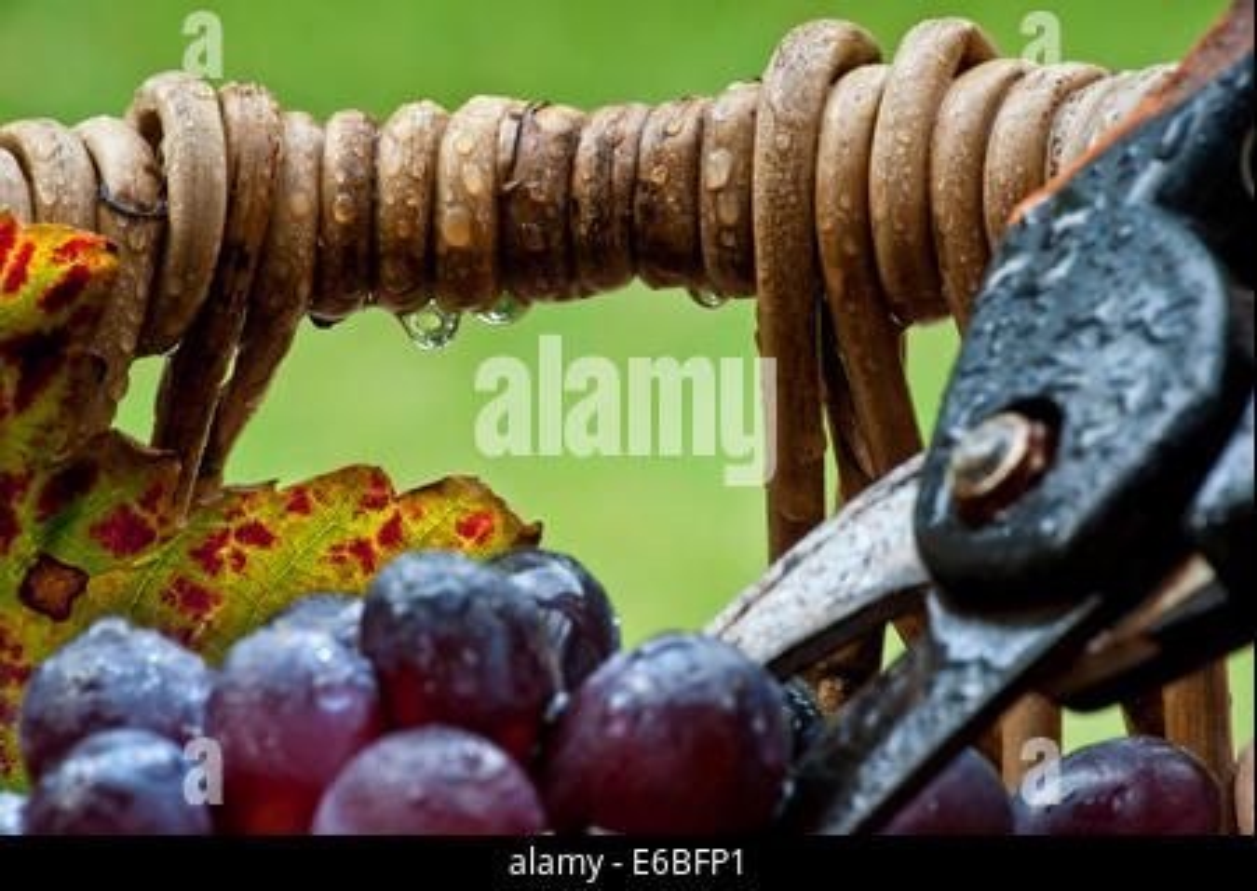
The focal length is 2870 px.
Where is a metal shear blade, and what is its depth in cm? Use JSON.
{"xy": [925, 710], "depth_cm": 21.2}
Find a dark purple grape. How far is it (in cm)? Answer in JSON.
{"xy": [669, 744], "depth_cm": 20.7}
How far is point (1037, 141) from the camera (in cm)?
29.7
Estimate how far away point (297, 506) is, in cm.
27.9
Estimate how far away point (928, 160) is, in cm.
30.7
